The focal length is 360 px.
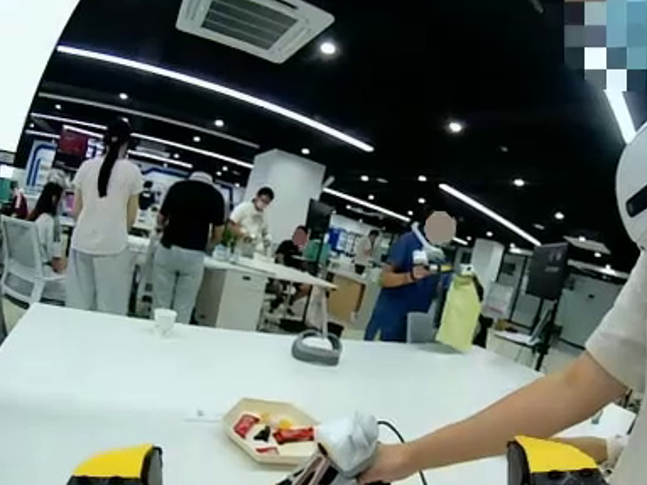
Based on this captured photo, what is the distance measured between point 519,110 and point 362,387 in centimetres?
308.8

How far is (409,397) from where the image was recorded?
1.014 meters

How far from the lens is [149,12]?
2.429 m

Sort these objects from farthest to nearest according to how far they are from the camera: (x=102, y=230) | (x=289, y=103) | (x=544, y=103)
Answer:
(x=289, y=103)
(x=544, y=103)
(x=102, y=230)

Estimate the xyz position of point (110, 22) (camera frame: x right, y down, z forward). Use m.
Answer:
(-2.057, -2.215, 2.549)

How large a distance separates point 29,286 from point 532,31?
3613 mm

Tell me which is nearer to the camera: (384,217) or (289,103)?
(289,103)

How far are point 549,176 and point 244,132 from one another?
4.976m

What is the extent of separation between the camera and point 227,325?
3051mm

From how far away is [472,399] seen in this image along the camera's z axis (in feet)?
3.597

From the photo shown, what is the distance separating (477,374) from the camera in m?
1.443

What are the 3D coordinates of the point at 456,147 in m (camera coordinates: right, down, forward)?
(1.710, -1.255, 4.305)

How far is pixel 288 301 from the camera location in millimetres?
4947

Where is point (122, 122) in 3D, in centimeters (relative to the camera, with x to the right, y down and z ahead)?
(-115.6, -72.3, 176.0)

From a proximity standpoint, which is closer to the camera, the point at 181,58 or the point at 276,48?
the point at 276,48

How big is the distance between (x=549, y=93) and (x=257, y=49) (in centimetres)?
241.7

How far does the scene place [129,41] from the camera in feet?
9.628

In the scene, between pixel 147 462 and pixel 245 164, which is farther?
pixel 245 164

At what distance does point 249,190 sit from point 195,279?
385.2 cm

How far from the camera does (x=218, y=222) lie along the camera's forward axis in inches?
97.38

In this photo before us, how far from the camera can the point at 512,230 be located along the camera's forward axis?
543.8 cm

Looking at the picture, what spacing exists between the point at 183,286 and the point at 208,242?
37.1 cm

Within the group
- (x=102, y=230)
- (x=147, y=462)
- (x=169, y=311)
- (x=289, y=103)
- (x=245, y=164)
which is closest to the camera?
(x=147, y=462)
